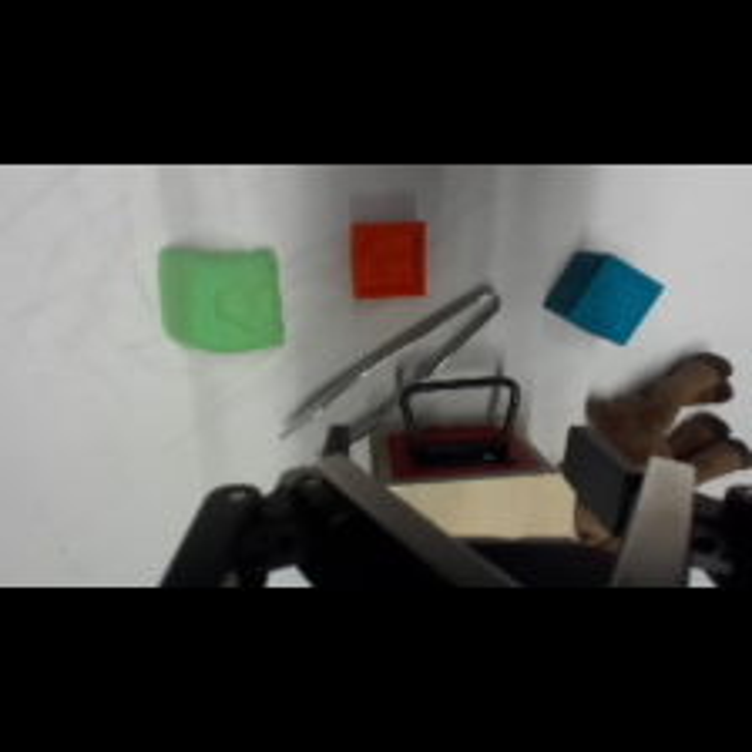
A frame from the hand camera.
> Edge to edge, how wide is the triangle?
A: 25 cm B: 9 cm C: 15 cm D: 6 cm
B: 9 cm
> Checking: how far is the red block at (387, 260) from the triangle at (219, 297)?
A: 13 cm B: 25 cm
A: 13 cm
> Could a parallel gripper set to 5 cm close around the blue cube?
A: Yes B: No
B: No
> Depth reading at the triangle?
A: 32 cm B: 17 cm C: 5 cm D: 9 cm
A: 32 cm
